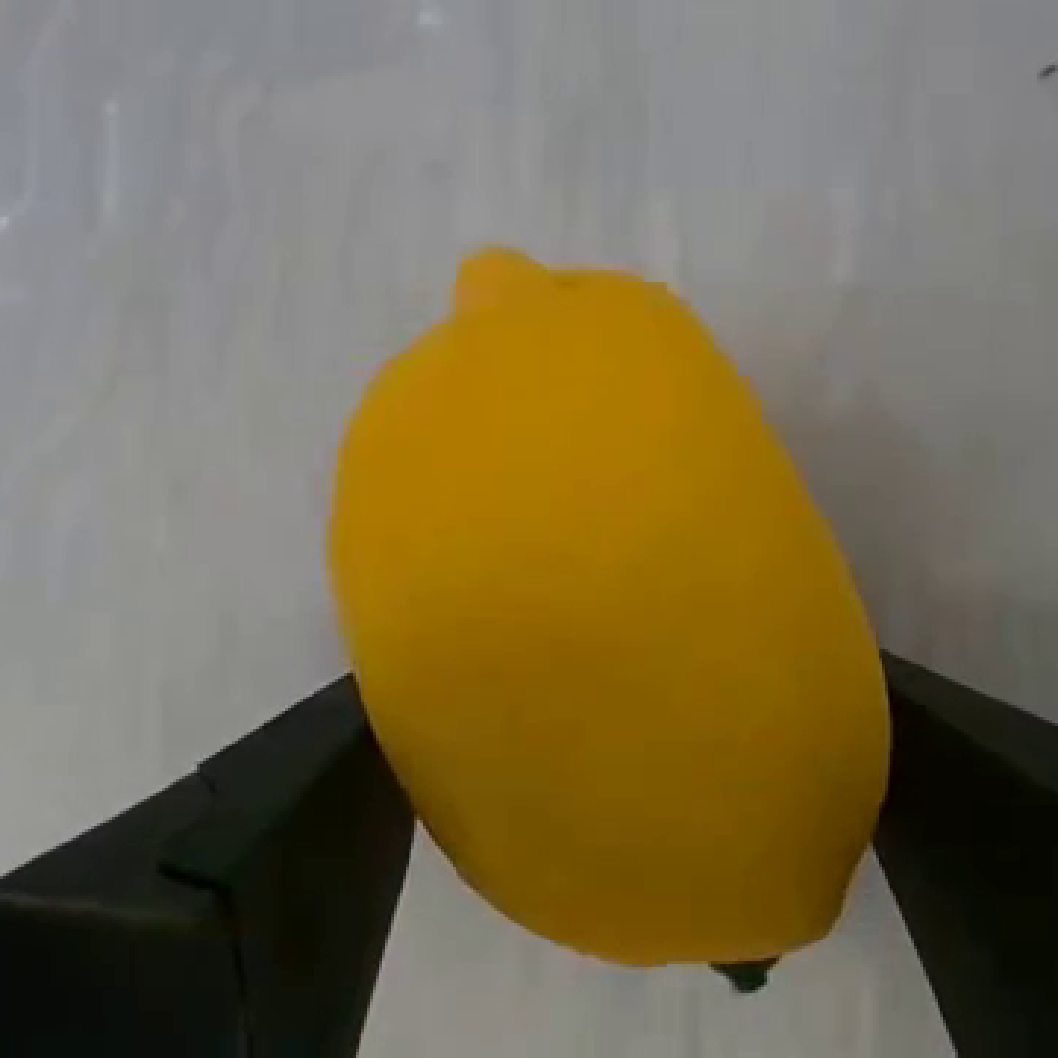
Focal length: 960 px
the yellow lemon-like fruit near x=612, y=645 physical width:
1.6 inches
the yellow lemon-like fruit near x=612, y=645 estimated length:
2.4 inches
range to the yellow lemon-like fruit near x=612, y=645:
3.0 inches
